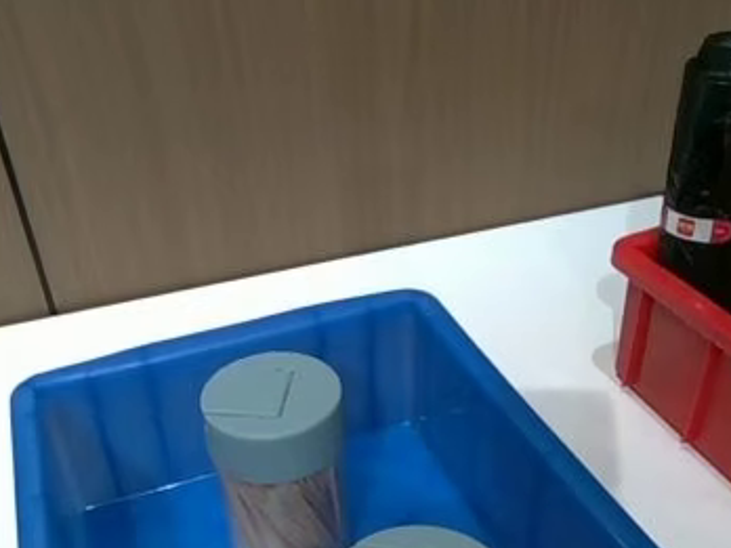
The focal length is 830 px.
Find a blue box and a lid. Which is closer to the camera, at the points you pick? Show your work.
Blue box: at (124, 534), depth ≈ 34.2 cm
Lid: at (269, 404), depth ≈ 27.6 cm
Compare the depths: 27.6 < 34.2
Closer: lid
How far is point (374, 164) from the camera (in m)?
0.52
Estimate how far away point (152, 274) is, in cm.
51.4
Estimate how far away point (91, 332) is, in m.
0.49
